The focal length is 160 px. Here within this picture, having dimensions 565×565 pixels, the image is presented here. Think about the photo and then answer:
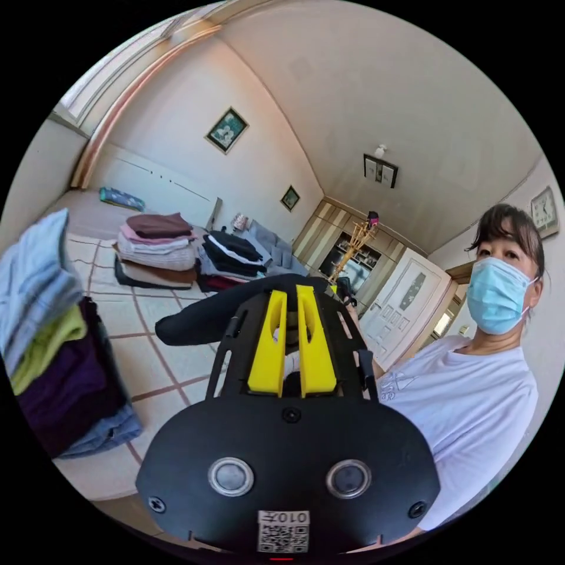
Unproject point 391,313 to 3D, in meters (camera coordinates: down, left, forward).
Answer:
(0.479, -1.996, 2.706)

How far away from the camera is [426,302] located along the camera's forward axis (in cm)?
235.4

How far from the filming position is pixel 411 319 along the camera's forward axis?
2486 millimetres

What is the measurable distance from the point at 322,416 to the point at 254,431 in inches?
0.92

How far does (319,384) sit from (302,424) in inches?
0.80

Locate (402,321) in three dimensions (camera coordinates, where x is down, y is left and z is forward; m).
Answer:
(0.628, -2.185, 2.577)

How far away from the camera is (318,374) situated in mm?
65

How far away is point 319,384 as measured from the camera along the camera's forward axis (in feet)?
0.20

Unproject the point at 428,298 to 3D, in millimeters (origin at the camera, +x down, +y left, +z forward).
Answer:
(199, -2642, 2350)

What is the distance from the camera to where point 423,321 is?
7.716 feet

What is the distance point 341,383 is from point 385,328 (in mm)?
3346

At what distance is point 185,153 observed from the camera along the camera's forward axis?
178.8 centimetres

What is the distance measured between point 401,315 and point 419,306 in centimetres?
40.1

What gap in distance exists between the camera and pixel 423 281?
243.1 centimetres

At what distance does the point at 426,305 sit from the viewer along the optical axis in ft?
7.73

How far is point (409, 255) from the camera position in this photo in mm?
2604
